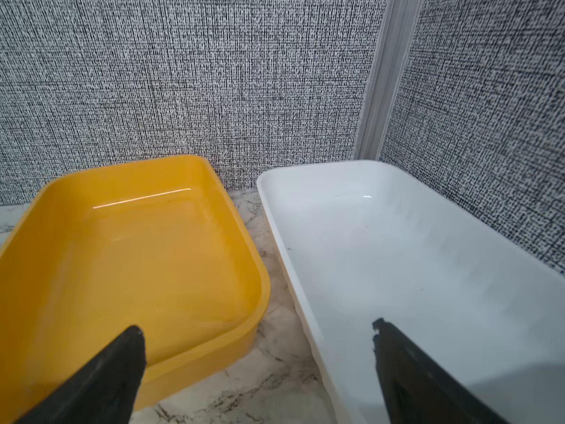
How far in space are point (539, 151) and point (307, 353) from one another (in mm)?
303

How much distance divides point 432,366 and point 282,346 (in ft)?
0.639

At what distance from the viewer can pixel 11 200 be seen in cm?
42.2

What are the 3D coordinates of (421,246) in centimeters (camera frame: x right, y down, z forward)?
(20.3, 4.6, 37.6)

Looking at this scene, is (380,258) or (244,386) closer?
(244,386)

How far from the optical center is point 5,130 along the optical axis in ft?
1.209

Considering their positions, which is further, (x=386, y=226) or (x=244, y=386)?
(x=386, y=226)

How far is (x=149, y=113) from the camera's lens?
409mm

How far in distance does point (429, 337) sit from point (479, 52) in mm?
320

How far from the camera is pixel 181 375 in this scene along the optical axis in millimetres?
179

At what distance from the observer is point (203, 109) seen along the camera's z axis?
16.82 inches

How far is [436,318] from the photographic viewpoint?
0.286m

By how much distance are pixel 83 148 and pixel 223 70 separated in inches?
11.77

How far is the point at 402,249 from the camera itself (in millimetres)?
372

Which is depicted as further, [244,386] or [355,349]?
[355,349]

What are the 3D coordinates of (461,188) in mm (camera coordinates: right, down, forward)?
(242, -31, 351)

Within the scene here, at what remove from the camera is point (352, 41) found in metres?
0.429

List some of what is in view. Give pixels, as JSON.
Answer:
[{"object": "white box", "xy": [280, 234]}, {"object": "yellow box", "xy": [247, 341]}]
